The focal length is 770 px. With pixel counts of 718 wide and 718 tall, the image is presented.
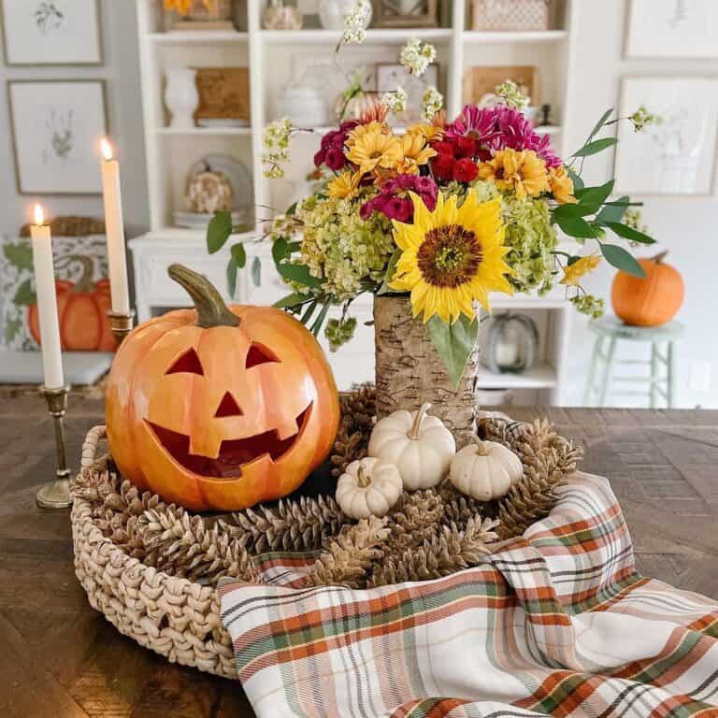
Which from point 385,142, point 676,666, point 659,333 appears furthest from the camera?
point 659,333

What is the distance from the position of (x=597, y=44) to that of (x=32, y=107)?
7.38 ft

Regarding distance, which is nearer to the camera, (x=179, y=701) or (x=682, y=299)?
(x=179, y=701)

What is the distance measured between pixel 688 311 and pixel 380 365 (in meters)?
2.68

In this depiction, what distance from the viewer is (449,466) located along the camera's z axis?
2.63ft

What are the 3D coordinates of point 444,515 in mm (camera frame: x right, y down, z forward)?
(86, 157, 773)

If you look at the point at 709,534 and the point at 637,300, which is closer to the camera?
the point at 709,534

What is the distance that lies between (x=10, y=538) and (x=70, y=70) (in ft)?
8.81

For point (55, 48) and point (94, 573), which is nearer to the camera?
point (94, 573)

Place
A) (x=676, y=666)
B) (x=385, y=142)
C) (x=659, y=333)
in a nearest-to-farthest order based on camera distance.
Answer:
1. (x=676, y=666)
2. (x=385, y=142)
3. (x=659, y=333)

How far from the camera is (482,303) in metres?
0.73

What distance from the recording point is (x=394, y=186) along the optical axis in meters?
0.75

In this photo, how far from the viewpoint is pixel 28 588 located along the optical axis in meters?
0.78

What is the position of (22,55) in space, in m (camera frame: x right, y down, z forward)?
(-1.34, -1.21, 3.08)

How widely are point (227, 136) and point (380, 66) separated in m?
0.67

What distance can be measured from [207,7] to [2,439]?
2.07 metres

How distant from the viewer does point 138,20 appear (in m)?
2.70

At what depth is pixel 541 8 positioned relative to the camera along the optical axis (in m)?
2.72

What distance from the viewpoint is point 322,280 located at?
2.84ft

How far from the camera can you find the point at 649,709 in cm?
55

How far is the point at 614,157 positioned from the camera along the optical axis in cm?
298

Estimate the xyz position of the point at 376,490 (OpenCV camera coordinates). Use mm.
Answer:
(17, 127, 744)

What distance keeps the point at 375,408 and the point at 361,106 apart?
1981 millimetres
